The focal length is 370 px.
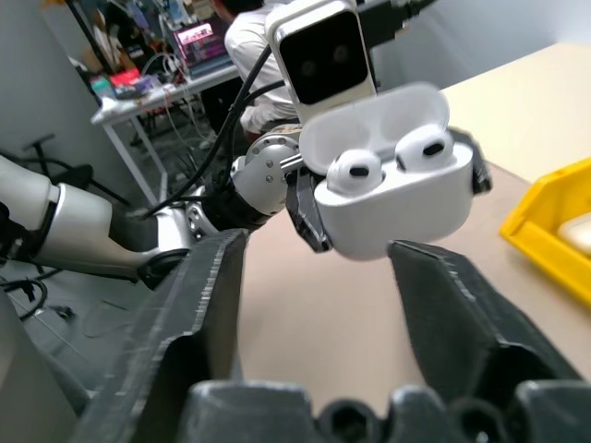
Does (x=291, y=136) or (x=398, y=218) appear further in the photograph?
(x=291, y=136)

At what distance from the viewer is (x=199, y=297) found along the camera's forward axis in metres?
0.07

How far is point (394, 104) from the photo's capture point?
0.16 metres

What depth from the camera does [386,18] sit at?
179mm

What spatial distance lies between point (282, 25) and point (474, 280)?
0.15 metres

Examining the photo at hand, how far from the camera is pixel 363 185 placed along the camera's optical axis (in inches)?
5.05

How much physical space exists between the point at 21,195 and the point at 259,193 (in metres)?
0.17

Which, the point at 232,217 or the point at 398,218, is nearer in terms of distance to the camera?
the point at 398,218

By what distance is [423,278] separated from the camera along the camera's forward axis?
0.270ft

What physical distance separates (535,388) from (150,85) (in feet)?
5.95

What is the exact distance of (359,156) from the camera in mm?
131

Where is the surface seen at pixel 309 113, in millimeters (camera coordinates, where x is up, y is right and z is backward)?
(57, 10, -195)

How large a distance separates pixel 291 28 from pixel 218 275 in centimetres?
14.3

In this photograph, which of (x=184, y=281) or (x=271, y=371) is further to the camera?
(x=271, y=371)

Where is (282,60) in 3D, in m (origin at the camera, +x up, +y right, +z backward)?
(0.078, -0.005, -0.177)

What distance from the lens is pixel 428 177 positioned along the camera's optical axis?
0.409 ft

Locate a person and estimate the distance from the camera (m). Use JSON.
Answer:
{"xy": [248, 38], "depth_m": 1.110}

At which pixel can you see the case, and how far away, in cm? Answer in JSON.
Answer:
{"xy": [393, 198], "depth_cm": 12.5}

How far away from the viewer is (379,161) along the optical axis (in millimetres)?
131
